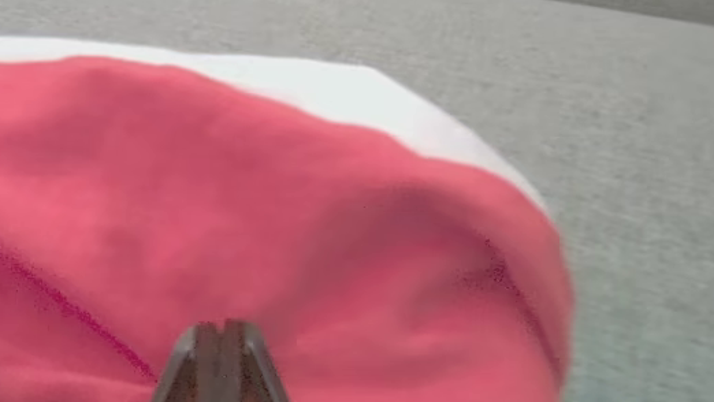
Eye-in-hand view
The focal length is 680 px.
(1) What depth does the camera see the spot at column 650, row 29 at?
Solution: Approx. 23 centimeters
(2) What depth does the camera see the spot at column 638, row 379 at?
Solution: Approx. 13 centimeters
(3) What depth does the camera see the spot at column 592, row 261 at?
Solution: Approx. 15 centimeters
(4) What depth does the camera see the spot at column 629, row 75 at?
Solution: Approx. 21 centimeters
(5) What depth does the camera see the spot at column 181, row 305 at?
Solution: Approx. 10 centimeters
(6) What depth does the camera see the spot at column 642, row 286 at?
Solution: Approx. 15 centimeters
